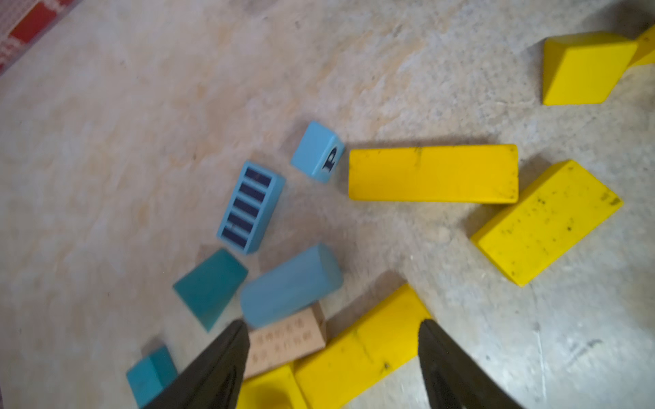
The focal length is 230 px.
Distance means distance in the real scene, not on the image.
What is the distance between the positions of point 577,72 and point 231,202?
214 mm

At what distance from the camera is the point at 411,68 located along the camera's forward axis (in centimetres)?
15.2

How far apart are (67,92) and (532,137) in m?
0.415

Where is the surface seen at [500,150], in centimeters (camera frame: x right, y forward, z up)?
(9.1, 12.3, 2.6)

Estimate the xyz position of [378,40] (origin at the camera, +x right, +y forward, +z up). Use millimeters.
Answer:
(33, 159, 105)

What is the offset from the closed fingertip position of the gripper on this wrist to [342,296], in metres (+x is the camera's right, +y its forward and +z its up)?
(0.008, 0.061, -0.009)

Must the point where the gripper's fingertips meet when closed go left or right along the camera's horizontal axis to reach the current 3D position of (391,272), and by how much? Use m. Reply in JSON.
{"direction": "right", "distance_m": 0.039}

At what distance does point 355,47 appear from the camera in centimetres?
16.3

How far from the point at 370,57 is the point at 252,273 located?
0.557 ft

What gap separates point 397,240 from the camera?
5.86 inches

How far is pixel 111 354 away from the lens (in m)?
0.207

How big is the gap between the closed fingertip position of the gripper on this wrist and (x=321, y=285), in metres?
0.038

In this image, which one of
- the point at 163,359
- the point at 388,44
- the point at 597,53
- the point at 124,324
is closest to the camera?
the point at 597,53

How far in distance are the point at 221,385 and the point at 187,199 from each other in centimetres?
15.6

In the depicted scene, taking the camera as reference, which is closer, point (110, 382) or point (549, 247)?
point (549, 247)

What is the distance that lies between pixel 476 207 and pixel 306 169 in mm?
104

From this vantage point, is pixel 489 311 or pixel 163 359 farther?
pixel 163 359

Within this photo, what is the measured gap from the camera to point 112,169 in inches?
8.62

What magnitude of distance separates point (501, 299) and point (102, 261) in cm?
32.3

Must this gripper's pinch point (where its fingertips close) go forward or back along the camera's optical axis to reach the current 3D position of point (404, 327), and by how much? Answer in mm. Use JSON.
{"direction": "forward", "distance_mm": 35}

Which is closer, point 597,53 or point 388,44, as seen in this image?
point 597,53

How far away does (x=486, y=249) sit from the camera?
0.123 metres

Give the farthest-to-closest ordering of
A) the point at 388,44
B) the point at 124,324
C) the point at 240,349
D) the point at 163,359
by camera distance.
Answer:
the point at 124,324
the point at 163,359
the point at 388,44
the point at 240,349

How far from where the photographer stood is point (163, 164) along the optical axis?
7.99 inches

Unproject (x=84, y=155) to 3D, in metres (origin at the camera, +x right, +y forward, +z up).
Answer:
(-0.248, 0.230, 0.044)

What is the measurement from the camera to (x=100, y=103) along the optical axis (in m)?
0.228

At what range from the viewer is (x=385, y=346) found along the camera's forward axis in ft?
0.435
